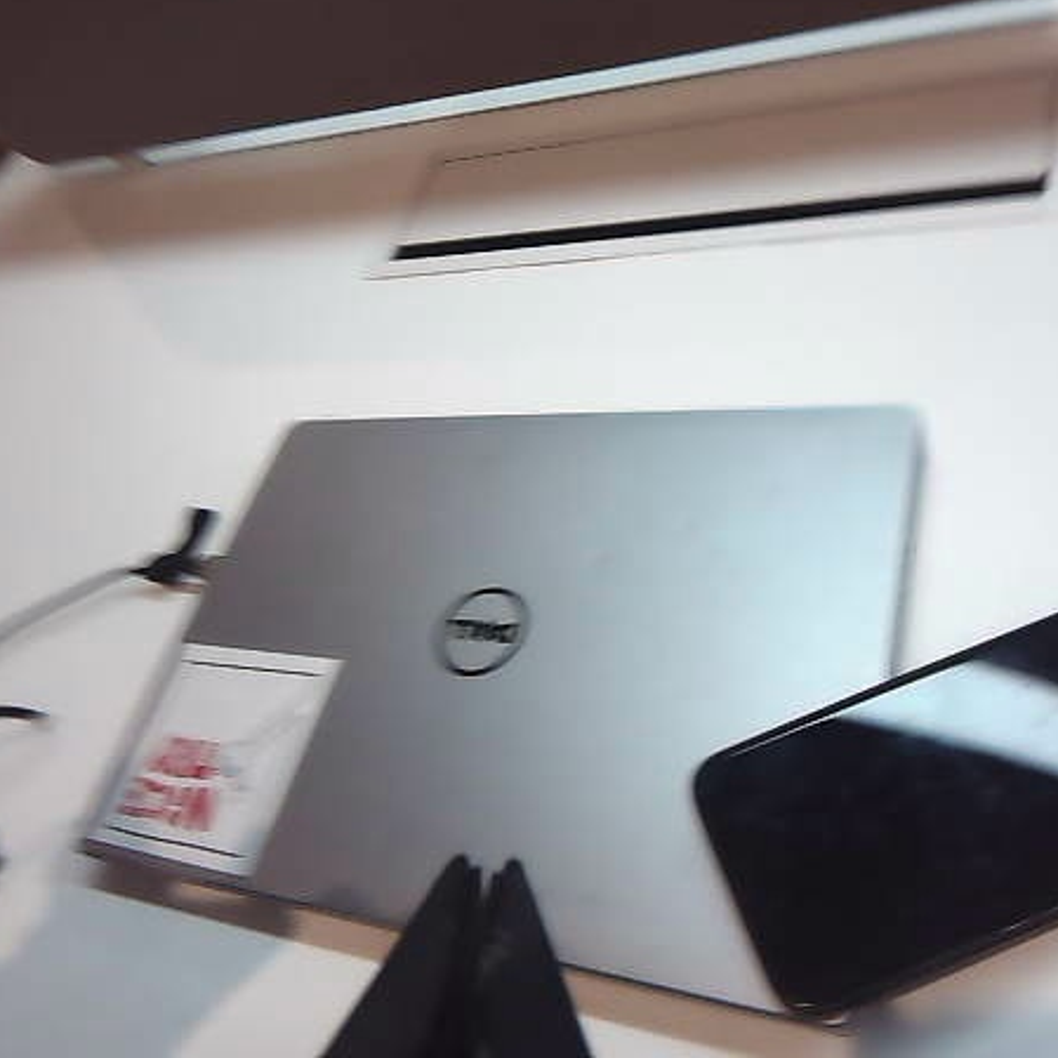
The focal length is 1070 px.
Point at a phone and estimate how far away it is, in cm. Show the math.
Position in the image: (990, 788)
Edge pixels: (943, 661), (1053, 926)
Size in pixels = √((1053 − 943)² + (926 − 661)²) = 287 px
True size ≈ 8.3 cm
Depth = focal length × true size ÷ size in pixels = 1070 × 8.3 ÷ 287 = 30.9 cm
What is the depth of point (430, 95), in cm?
71.4
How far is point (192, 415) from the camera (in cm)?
63.8
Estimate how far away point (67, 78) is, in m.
0.79
